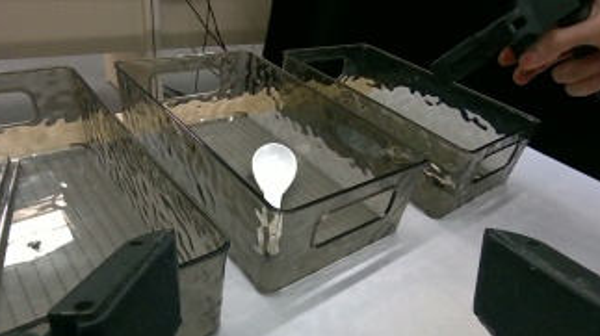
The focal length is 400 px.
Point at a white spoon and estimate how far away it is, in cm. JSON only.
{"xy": [273, 171], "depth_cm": 37.8}
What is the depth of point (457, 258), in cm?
34.9
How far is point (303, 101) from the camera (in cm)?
41.0
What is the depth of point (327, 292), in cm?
29.6
